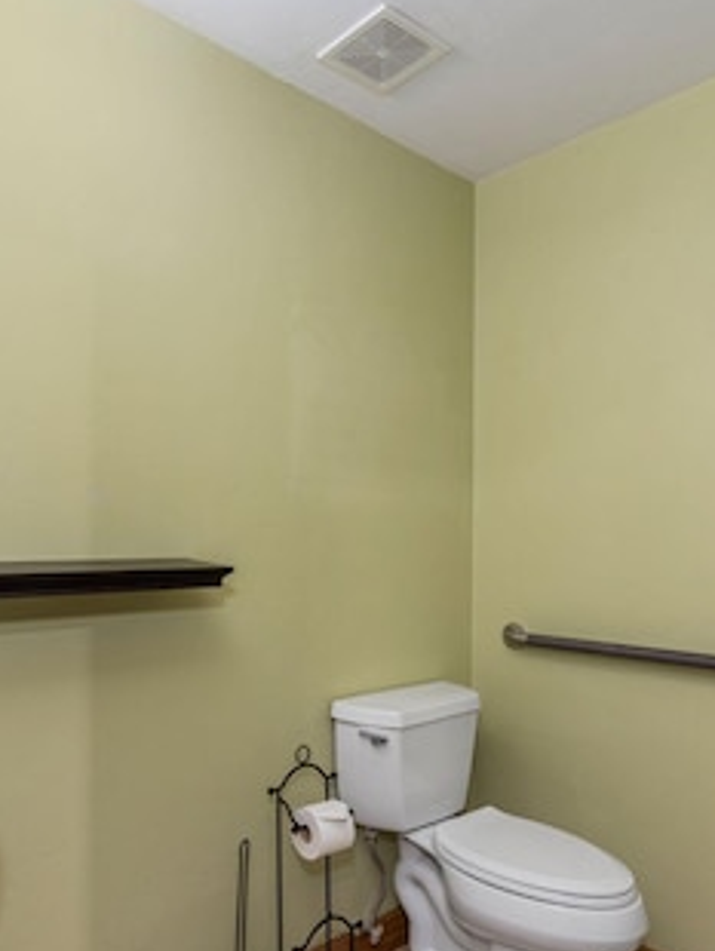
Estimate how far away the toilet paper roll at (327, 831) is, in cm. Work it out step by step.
Edges: (289, 831), (357, 831)
Real size ≈ 15.9 cm
Apparent size = 357 − 289 = 68 px
Focal length ≈ 700 px
Depth = focal length × real size ÷ apparent size = 700 × 15.9 ÷ 68 = 163.7 cm
